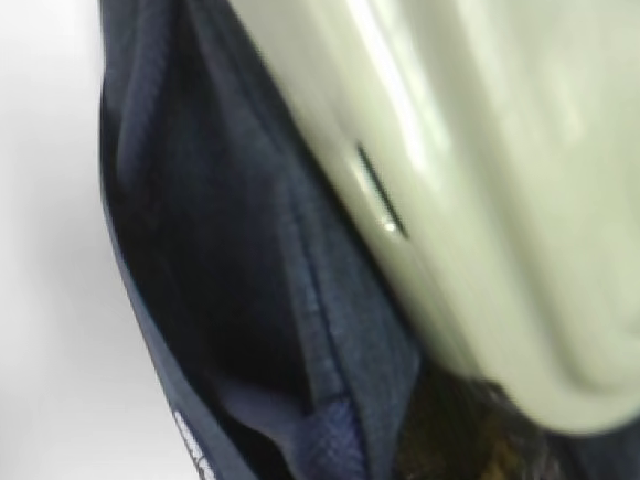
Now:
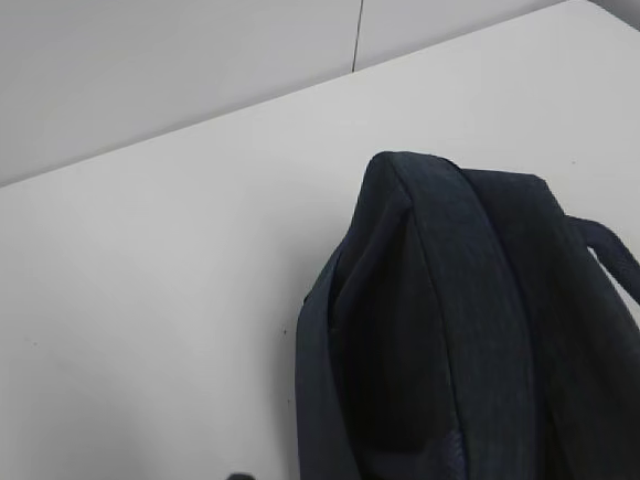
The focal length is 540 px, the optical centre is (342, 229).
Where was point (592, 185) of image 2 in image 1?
out of view
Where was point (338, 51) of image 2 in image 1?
out of view
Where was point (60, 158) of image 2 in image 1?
out of view
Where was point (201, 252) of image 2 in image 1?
out of view
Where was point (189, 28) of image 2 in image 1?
out of view
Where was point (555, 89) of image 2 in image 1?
out of view
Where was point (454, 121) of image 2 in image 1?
out of view
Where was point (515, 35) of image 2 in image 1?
out of view
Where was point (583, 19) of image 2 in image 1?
out of view
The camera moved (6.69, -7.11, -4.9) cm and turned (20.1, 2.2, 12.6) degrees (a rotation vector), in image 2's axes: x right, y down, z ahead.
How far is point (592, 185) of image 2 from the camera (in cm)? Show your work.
In image 1: out of view, so can't triangulate
Depth by eye ≈ 51.2 cm
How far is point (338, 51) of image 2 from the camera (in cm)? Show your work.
In image 1: out of view, so can't triangulate
Depth by eye ≈ 57.1 cm
